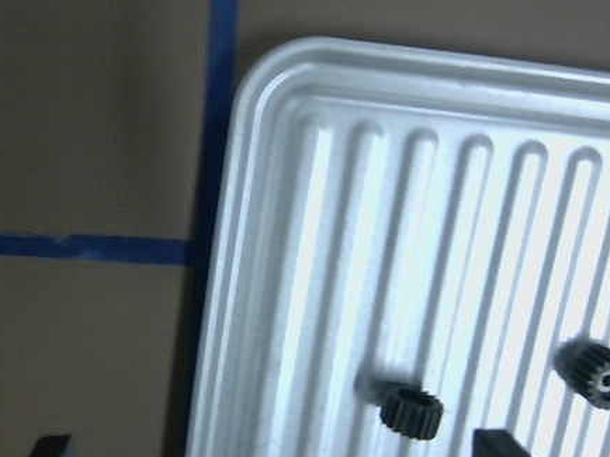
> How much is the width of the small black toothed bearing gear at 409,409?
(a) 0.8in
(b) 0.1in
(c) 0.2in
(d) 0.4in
(a)
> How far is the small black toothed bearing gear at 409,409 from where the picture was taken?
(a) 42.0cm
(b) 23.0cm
(b)
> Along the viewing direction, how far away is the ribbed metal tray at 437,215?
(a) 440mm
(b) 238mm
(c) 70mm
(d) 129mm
(b)
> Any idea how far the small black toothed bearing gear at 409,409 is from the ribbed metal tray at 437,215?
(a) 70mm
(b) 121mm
(a)
